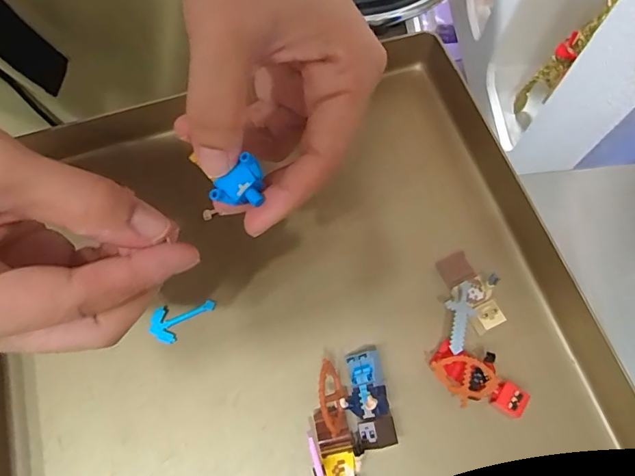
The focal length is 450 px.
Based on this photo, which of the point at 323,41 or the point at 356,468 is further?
the point at 356,468

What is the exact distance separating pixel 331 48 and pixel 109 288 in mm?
108

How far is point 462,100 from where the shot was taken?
0.258 meters

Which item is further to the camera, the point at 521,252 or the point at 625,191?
the point at 625,191

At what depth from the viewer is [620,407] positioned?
20.3cm

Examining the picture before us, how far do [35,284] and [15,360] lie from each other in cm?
13.2

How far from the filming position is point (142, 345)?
22.9 cm

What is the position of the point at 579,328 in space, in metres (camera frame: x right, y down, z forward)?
(0.127, 0.044, 0.217)

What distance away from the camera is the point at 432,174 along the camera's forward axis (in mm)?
271

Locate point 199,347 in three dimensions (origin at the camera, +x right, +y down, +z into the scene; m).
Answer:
(-0.060, 0.056, 0.228)

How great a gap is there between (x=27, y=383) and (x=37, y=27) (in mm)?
240

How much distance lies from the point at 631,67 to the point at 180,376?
49.2 cm

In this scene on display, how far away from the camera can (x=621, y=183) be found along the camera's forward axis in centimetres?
51.3

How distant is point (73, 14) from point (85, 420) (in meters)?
0.274

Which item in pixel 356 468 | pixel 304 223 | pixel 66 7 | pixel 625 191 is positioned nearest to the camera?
pixel 356 468

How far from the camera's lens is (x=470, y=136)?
261 millimetres

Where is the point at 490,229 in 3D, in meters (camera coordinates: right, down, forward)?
(0.096, -0.005, 0.251)

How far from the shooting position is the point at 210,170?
16.9 cm

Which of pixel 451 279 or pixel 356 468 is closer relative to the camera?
pixel 356 468

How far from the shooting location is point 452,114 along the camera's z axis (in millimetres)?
272

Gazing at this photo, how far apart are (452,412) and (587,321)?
7.6 cm

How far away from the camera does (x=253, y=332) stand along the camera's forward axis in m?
0.230

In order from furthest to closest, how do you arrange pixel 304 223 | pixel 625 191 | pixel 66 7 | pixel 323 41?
pixel 625 191
pixel 66 7
pixel 304 223
pixel 323 41
